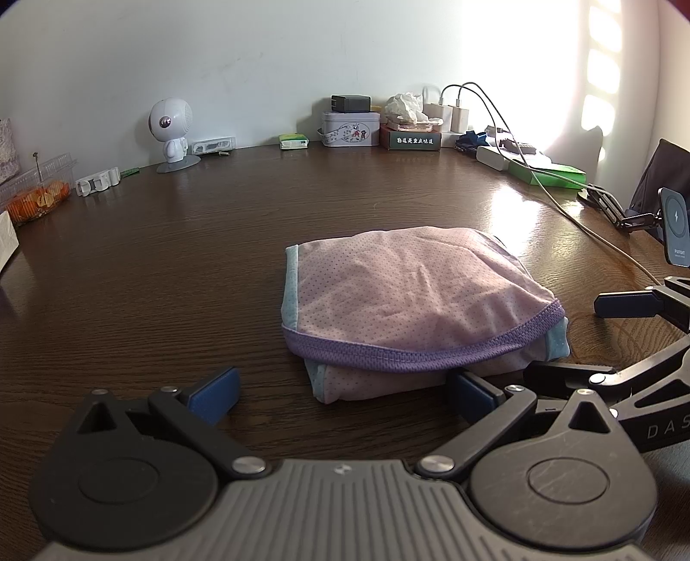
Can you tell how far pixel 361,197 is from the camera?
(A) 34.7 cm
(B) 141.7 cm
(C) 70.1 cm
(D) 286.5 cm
A
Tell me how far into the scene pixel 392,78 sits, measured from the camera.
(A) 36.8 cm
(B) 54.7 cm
B
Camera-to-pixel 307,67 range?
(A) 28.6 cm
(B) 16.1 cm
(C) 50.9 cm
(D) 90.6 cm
C
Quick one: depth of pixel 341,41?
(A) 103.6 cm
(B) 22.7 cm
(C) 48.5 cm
C
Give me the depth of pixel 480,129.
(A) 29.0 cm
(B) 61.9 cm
B
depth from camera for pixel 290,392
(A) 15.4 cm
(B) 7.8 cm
A
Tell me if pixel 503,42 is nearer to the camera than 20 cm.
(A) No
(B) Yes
A
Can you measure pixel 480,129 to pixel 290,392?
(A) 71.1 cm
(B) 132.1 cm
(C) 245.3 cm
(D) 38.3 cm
A
